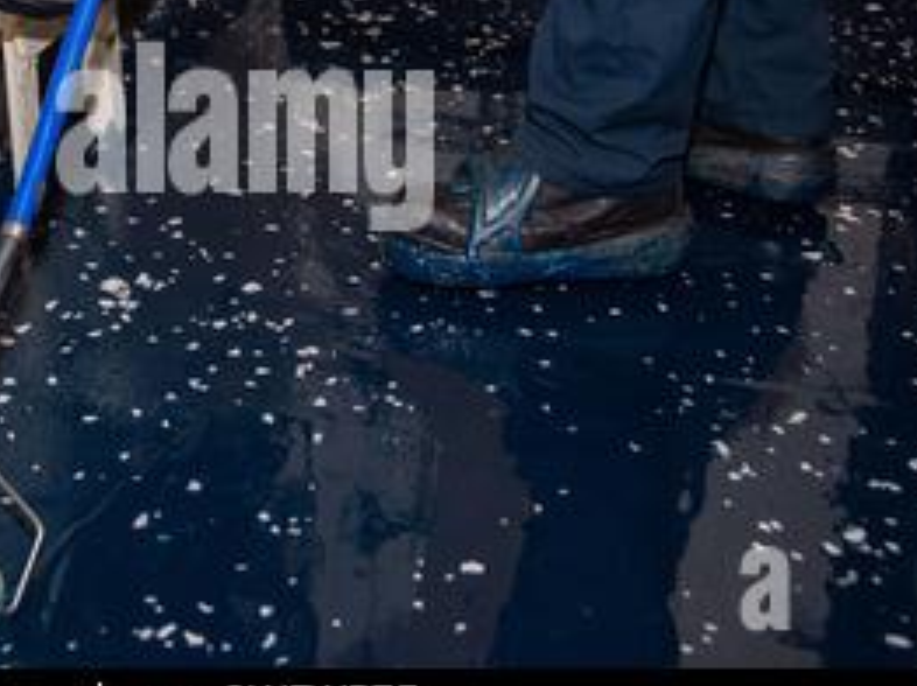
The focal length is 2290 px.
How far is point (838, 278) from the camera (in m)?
2.355
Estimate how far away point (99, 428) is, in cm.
210.8
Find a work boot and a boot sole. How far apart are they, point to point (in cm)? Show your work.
Work boot: pixel (540, 232), depth ≈ 231.6 cm
Boot sole: pixel (551, 264), depth ≈ 232.2 cm
Offset in the image plane ≈ 3.4 cm
Depth offset = 232.2 - 231.6 = 0.6 cm
Total distance = √(offset in the image plane² + depth offset²) = √(3.4² + 0.6²) = 3.5 cm
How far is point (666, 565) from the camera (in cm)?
196.3
